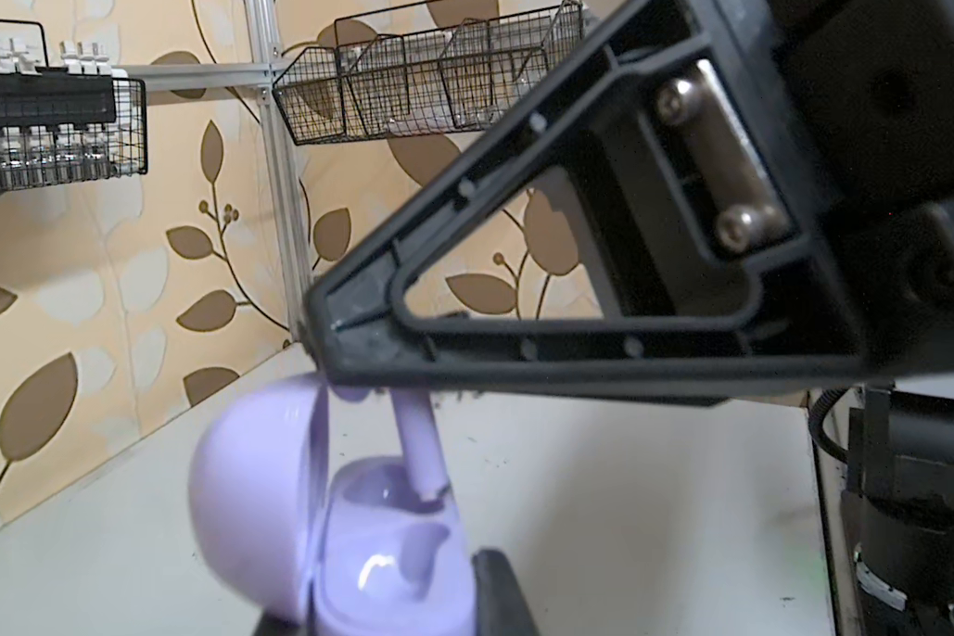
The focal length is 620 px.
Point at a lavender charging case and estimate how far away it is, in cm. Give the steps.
Location: (347, 560)
Opposite edges: (260, 607), (467, 553)
Size in pixels = √((467 - 260)² + (607 - 553)²) = 214 px
Actual size ≈ 2.5 cm
Distance = focal length × actual size / size in pixels = 620 × 2.5 / 214 = 7.2 cm
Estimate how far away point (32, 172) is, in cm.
52.7
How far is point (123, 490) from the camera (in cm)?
66.5
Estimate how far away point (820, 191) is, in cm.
9.2
